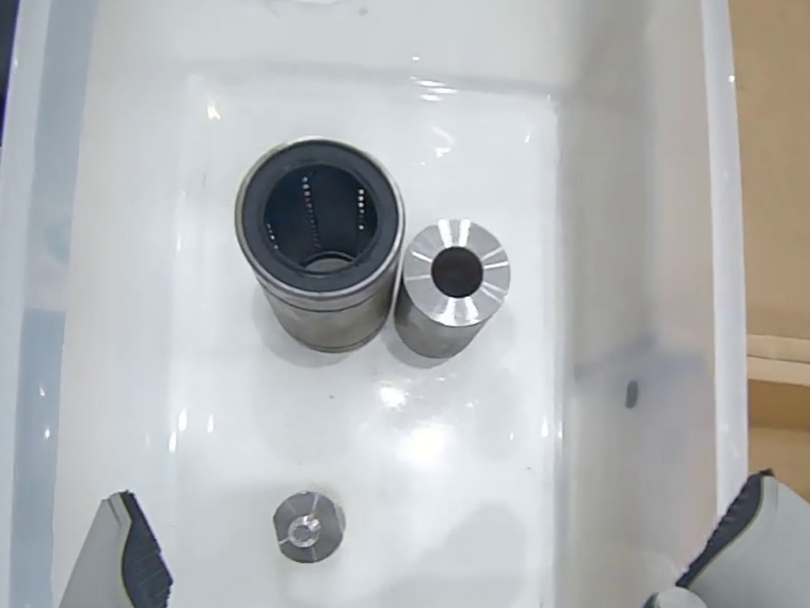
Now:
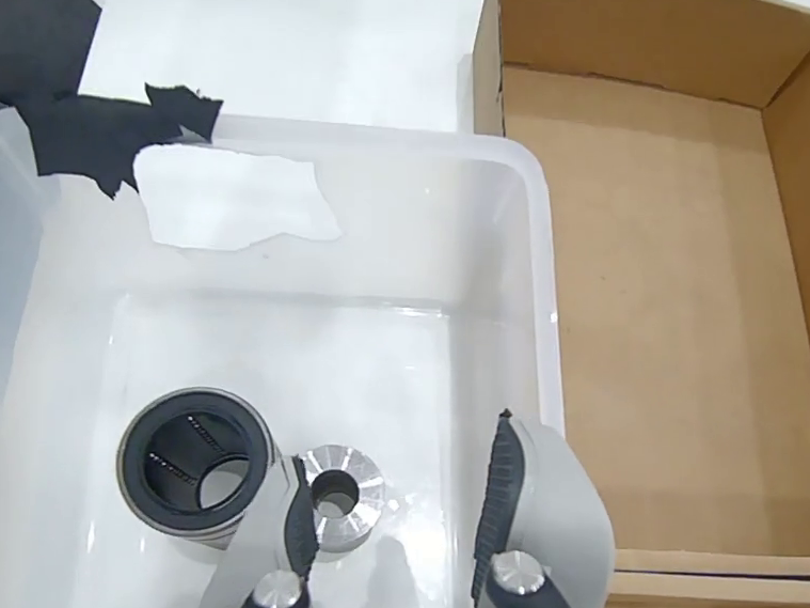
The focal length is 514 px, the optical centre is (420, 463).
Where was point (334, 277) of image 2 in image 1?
[434, 47]
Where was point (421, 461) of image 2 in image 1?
[522, 265]
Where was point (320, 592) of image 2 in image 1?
[422, 396]
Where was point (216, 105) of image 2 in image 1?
out of view
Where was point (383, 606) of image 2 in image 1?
[485, 413]
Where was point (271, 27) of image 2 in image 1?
out of view
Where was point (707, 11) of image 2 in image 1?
out of view
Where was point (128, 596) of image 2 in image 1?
[229, 395]
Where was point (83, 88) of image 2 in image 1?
out of view
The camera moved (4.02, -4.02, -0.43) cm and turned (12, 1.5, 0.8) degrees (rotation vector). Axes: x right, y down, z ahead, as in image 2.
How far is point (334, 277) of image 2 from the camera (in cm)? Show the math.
Same point in image 1: (434, 47)
Lens distortion: too large to triangulate
Depth by eye ≈ 24.8 cm
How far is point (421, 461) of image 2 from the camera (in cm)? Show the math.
Same point in image 1: (522, 265)
Lens distortion: small
Corrected for the turn = (522, 265) rotated by (-12, -1.5, -0.8) degrees = (501, 380)
Parallax in y = 380 − 461 = -81 px
Pixels from centre = 380 − 463 = -83 px
Depth = (focal length × move down − pixels from centre × move ahead) ÷ parallax = (514 × (-4.02) − (-83) × (-0.43)) ÷ (-81) = (-2066.28 − 35.69) ÷ (-81) = -2101.97 ÷ (-81) = 26.0 cm
